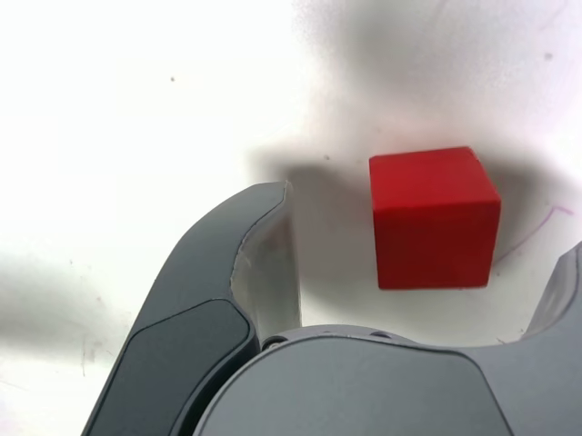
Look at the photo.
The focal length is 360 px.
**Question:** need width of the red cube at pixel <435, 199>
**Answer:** ~4.0 centimeters

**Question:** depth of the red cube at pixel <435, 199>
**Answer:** ~11.7 centimeters

